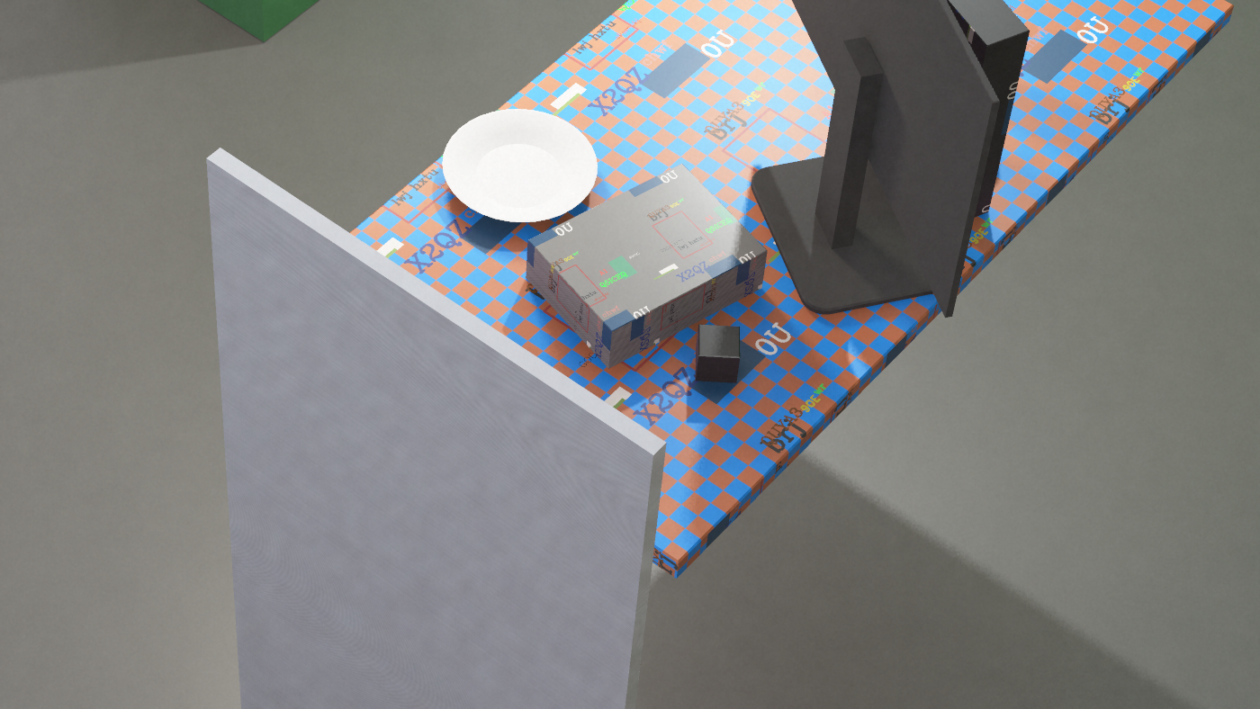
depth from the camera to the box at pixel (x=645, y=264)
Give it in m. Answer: 3.28
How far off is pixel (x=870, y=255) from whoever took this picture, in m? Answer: 3.38
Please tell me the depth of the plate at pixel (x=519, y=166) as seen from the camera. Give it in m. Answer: 3.44
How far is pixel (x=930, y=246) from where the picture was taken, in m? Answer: 3.15
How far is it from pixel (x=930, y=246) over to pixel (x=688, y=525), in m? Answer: 0.38
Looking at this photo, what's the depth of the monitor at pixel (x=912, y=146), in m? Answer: 3.15
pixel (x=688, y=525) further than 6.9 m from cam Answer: No
